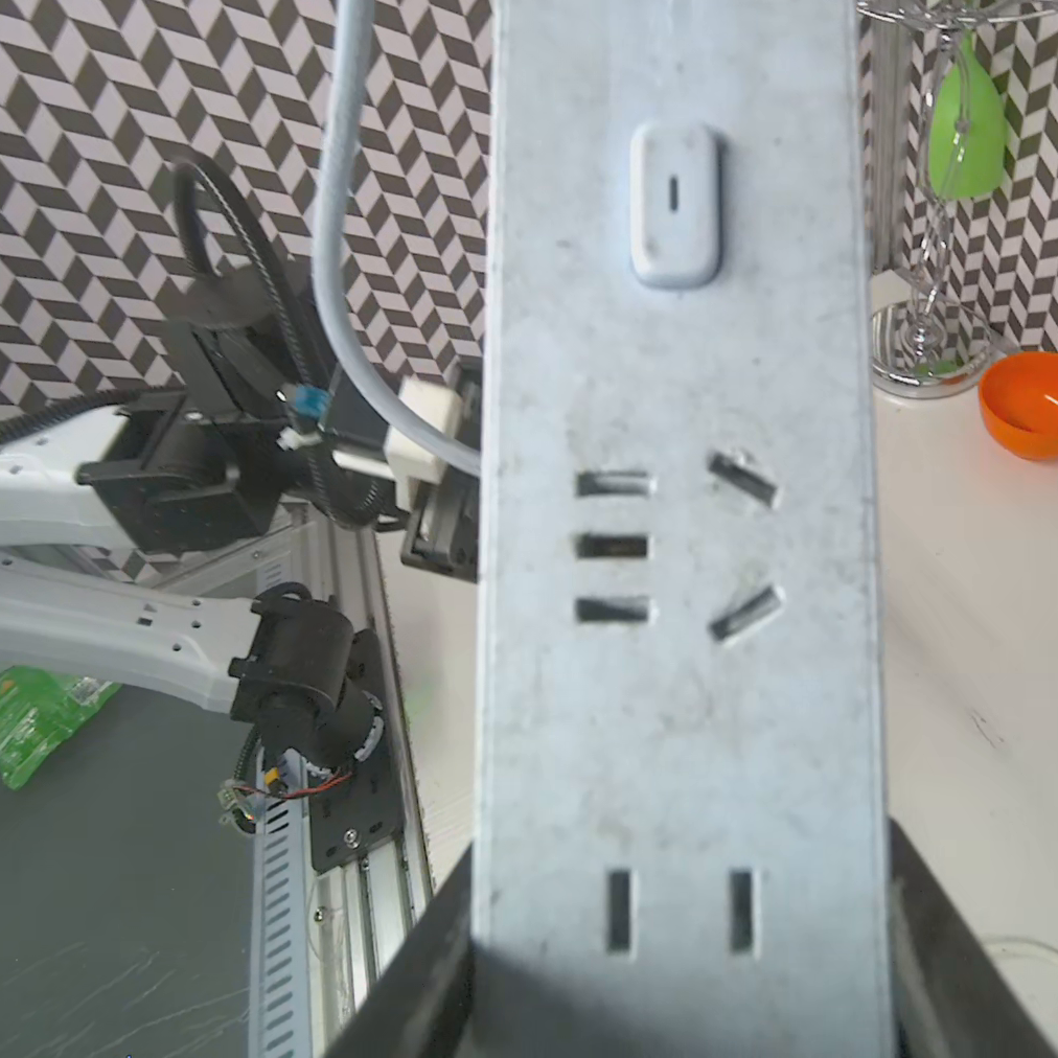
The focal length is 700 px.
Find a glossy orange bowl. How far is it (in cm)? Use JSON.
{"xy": [1044, 397], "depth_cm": 68.1}
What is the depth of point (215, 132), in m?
0.59
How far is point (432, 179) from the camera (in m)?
0.67
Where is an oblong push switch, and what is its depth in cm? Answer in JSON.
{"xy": [675, 150], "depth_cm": 8.3}
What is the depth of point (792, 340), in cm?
8.3
